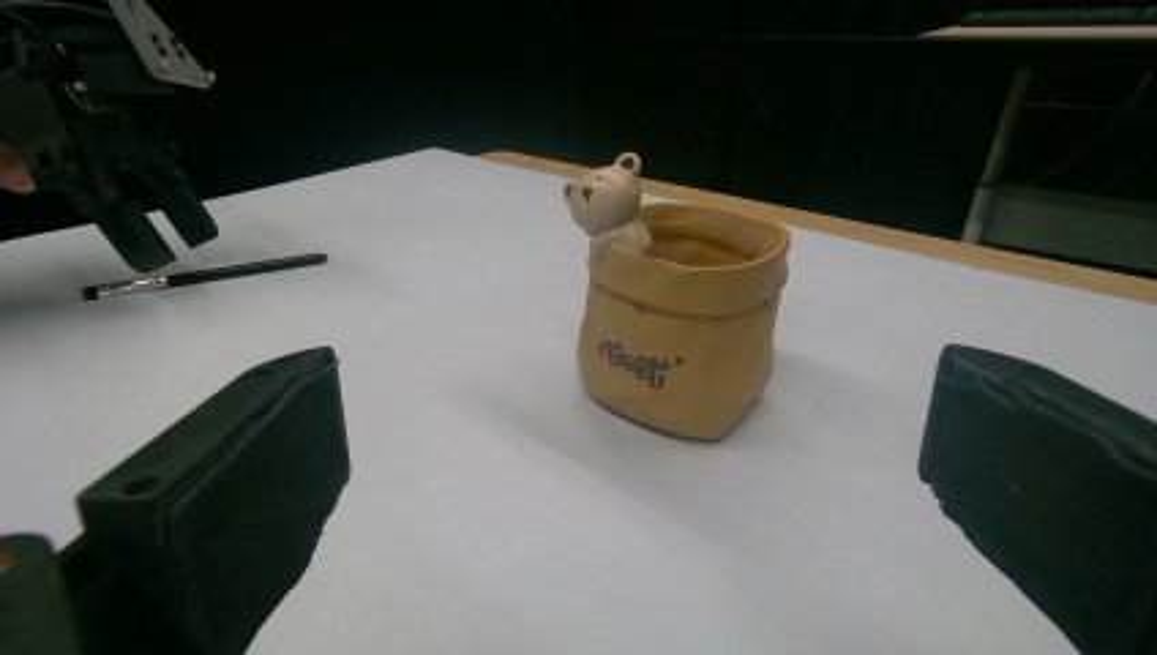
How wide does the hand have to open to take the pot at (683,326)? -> 2.9 inches
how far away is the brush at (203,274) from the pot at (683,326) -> 13.8 inches
